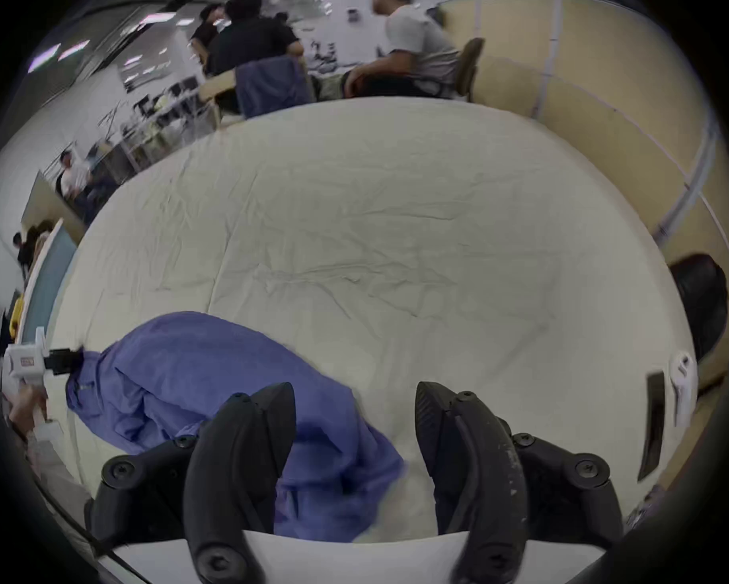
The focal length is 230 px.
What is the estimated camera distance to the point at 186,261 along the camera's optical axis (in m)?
0.261

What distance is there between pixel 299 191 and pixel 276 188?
46 millimetres

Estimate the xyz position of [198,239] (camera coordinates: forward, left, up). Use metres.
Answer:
(0.282, 0.257, 0.081)

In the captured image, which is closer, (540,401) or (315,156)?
(540,401)

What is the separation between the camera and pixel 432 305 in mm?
209

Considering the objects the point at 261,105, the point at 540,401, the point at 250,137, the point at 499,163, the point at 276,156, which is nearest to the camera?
the point at 540,401

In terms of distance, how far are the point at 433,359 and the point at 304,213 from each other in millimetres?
236

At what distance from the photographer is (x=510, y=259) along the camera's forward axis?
0.230 metres

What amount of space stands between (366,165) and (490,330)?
0.305m

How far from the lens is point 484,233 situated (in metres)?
0.250

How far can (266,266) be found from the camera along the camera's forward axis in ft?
0.802

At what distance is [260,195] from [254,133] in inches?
14.59

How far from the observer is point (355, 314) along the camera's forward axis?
0.689 feet

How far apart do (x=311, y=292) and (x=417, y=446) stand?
0.566 ft

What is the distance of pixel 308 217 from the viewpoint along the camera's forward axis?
279mm

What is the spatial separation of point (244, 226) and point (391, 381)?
0.903 ft

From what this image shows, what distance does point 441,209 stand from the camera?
0.896 feet

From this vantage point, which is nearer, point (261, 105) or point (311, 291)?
point (311, 291)

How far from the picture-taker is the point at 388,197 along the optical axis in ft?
0.948

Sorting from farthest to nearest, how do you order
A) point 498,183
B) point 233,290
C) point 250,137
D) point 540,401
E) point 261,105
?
point 261,105, point 250,137, point 498,183, point 233,290, point 540,401

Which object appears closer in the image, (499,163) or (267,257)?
(267,257)

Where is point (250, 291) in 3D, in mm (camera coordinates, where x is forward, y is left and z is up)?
(230, 126, 1)

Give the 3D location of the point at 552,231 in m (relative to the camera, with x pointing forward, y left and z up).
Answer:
(0.250, -0.279, 0.088)
